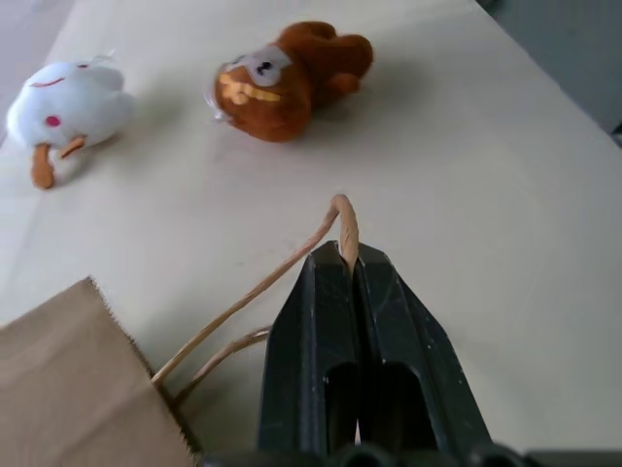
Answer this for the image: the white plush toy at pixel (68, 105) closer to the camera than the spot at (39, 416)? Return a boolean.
False
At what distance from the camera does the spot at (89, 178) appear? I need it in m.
0.255 m.
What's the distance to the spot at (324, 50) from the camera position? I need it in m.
0.221 m.
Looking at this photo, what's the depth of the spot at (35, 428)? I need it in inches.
4.9 in.
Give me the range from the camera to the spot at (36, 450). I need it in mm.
120 mm.
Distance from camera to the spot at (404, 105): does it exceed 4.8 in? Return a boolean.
True
